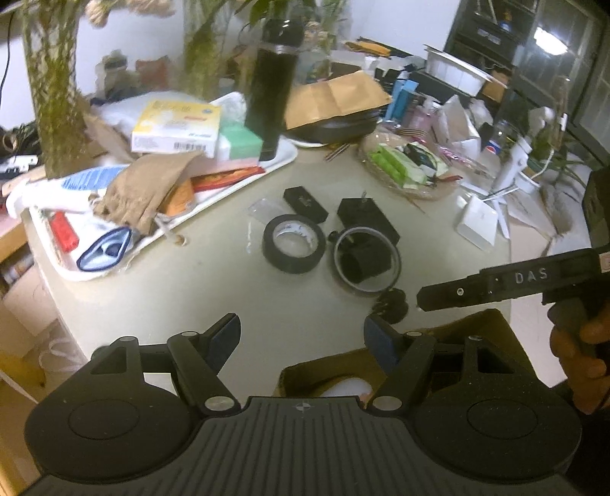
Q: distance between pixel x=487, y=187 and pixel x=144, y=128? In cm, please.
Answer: 75.0 cm
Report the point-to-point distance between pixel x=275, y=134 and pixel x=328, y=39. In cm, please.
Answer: 49.1 cm
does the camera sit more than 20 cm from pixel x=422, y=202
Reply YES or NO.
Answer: YES
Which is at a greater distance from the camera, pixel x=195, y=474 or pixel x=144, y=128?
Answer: Pixel x=144, y=128
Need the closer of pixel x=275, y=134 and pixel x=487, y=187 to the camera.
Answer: Pixel x=275, y=134
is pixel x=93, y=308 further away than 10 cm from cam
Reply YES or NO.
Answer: YES
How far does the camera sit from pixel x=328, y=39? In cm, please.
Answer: 65.2 cm
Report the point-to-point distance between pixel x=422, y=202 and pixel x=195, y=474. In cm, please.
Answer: 54.0 cm
